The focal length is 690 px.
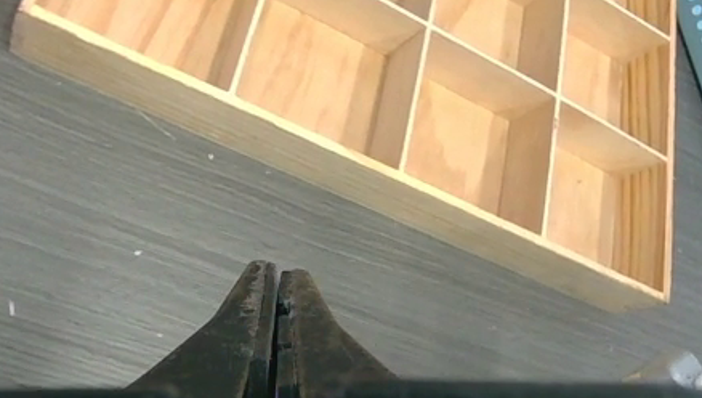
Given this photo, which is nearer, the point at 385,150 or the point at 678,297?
the point at 385,150

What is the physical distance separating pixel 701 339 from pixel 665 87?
19.9cm

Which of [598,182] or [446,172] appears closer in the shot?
[446,172]

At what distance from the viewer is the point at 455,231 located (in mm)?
450

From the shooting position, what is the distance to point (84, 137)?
36.5 cm

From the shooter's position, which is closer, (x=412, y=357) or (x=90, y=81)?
(x=90, y=81)

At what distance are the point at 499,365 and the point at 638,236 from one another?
5.92 inches

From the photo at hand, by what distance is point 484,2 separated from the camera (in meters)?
0.548

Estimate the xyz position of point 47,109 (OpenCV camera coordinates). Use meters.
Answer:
(-0.164, -0.048, 0.359)

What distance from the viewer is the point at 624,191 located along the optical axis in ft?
1.808

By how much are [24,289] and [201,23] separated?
0.620 feet

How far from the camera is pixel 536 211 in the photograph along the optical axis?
46.0cm

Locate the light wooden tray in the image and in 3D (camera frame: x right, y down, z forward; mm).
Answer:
[311,158], at (-23, -23, 397)

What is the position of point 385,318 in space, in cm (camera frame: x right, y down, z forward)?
(2.0, 7.3, 42.9)

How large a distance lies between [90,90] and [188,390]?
0.329 m

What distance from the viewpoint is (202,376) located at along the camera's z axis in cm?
8.6

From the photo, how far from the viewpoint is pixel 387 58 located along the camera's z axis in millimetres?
480

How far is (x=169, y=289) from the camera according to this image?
365mm
